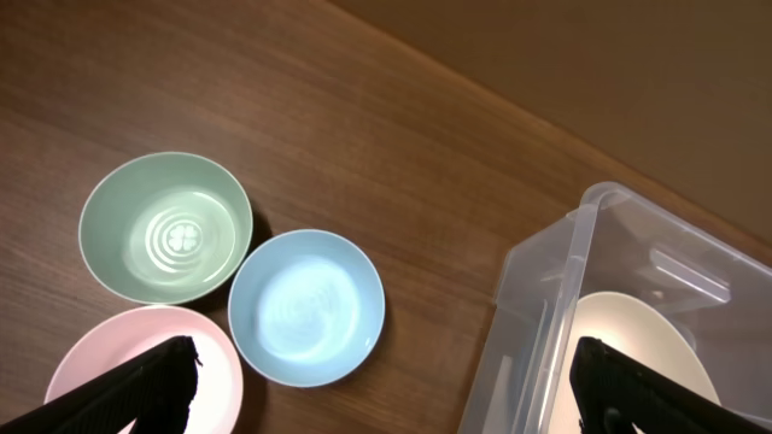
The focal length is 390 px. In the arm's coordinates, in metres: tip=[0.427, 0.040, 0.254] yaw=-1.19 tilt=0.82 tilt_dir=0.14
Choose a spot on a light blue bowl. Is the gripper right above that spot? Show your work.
Light blue bowl: at (306, 306)
Going straight down, the gripper lands at: (308, 354)
Gap right in the image ≈ -0.004 m
Gap up in the image ≈ 0.040 m
Image right, in the arm's axes = (cos(yaw), sin(yaw)) = (cos(-1.19), sin(-1.19)) = (0.372, -0.928)
Image up, in the arm's axes = (-sin(yaw), cos(yaw)) = (0.928, 0.372)
Move = gap right * image right + gap up * image up = -0.004 * (0.372, -0.928) + 0.040 * (0.928, 0.372) = (0.036, 0.019) m
New position = tip + move = (0.427, 0.040) + (0.036, 0.019) = (0.463, 0.059) m
Length of the move = sqrt(0.036^2 + 0.019^2) = 0.041 m
Lined up (within 0.02 m)? 0.041 >= 0.02, so no
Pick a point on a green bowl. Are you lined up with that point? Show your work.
Green bowl: at (165, 226)
Going straight down, the gripper lands at: (308, 354)
Gap right in the image ≈ -0.130 m
Gap up in the image ≈ 0.104 m
Image right, in the arm's axes = (cos(yaw), sin(yaw)) = (cos(-1.19), sin(-1.19)) = (0.372, -0.928)
Image up, in the arm's axes = (-sin(yaw), cos(yaw)) = (0.928, 0.372)
Move = gap right * image right + gap up * image up = -0.130 * (0.372, -0.928) + 0.104 * (0.928, 0.372) = (0.048, 0.159) m
New position = tip + move = (0.427, 0.040) + (0.048, 0.159) = (0.475, 0.199) m
Length of the move = sqrt(0.048^2 + 0.159^2) = 0.166 m
Lined up (within 0.02 m)? 0.166 >= 0.02, so no
